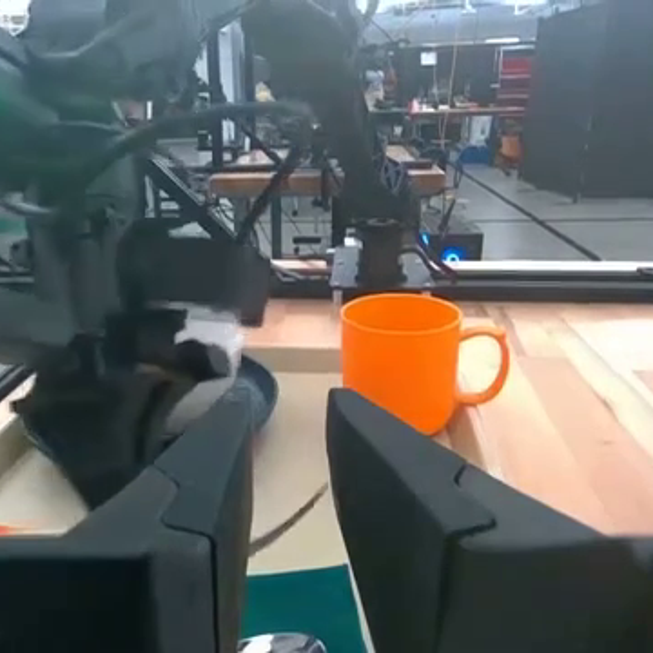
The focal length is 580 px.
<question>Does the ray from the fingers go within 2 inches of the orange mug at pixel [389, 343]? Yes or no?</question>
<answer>No</answer>
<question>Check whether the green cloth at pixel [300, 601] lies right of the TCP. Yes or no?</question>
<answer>Yes</answer>
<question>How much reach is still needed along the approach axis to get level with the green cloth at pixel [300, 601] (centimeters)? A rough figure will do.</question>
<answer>About 13 centimeters, forward only.</answer>
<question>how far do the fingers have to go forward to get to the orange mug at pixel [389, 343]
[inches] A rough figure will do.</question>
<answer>Approx. 11 inches.</answer>
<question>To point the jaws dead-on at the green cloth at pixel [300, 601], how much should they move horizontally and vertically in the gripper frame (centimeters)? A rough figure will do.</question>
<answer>It's 2 centimeters to the right and 18 centimeters down in the gripper's frame.</answer>
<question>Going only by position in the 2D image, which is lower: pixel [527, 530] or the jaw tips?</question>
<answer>Pixel [527, 530] is lower in the 2D image.</answer>
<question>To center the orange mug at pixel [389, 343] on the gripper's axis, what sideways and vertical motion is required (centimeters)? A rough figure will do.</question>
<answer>To line the gripper up with the orange mug at pixel [389, 343] in its own frame, it should move 9 centimeters to the right and 10 centimeters down.</answer>
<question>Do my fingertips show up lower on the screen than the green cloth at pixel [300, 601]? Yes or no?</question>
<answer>No.</answer>
